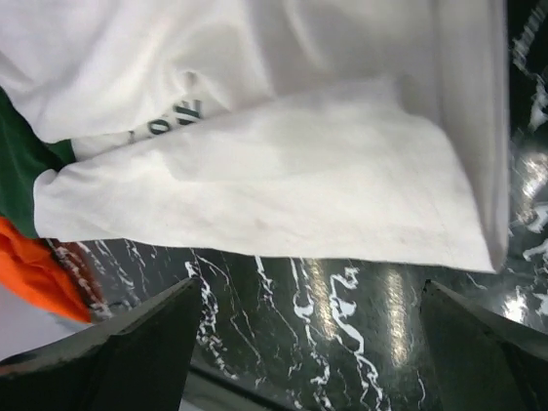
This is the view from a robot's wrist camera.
Q: Along the approach axis only, how far from the fingertips to the dark green sleeve? A rough figure will do. Don't use digits.
A: twenty centimetres
Q: Is the target, the dark green sleeve, left or right of where the fingers are?
A: left
Q: tool tip to the cloth located at (310, 160), distance please
A rough figure will do. Don't use digits.
A: seven centimetres
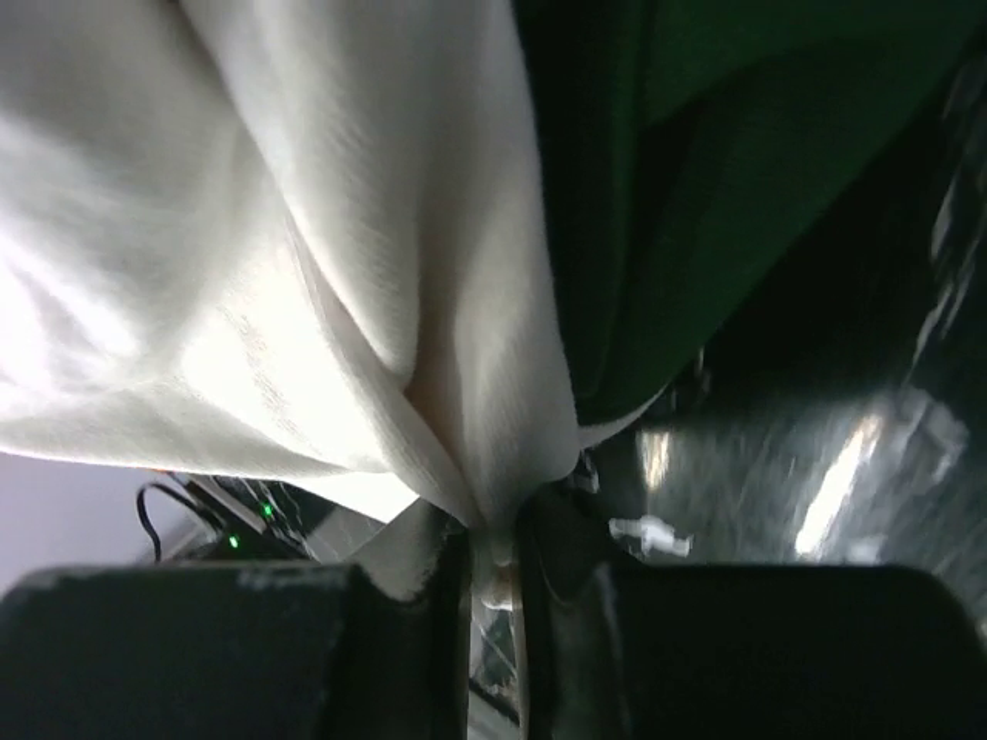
Q: Is the target, the green cloth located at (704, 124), left or right of where the fingers are?
A: right
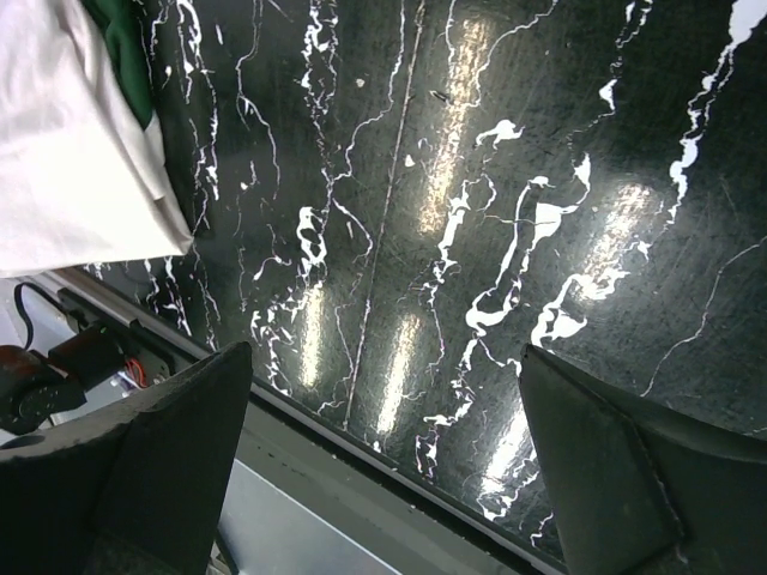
Q: Is the target, the green cloth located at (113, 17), left or right of where the fingers are?
A: left
